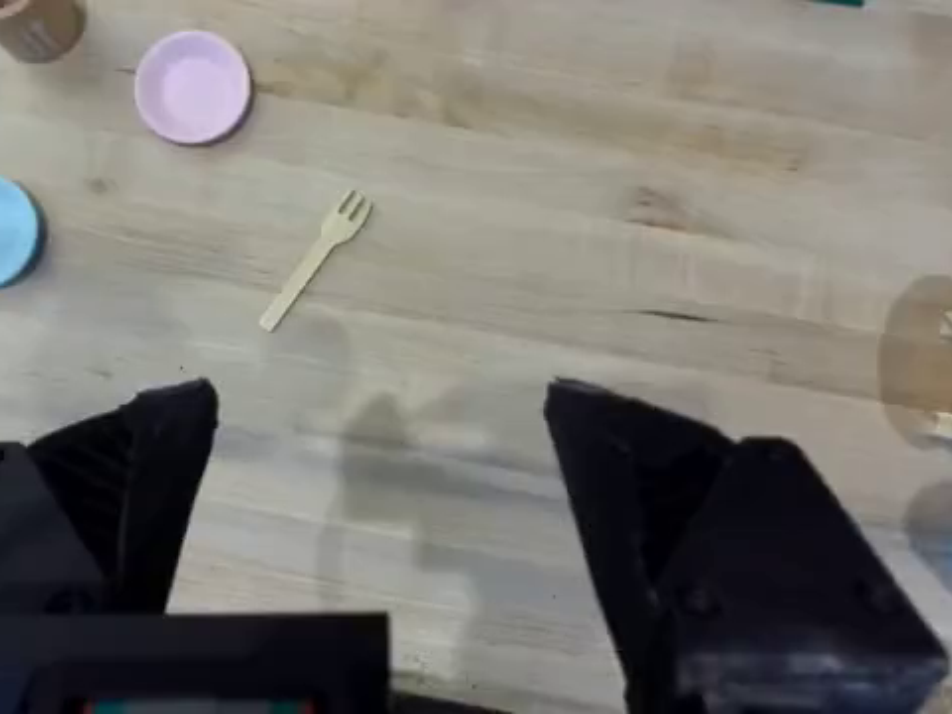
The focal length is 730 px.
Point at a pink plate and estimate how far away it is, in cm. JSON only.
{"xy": [191, 72], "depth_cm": 50.1}
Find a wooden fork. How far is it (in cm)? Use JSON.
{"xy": [344, 221], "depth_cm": 49.0}
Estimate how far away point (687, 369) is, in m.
0.48
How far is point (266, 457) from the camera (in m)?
0.48
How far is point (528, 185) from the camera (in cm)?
49.5
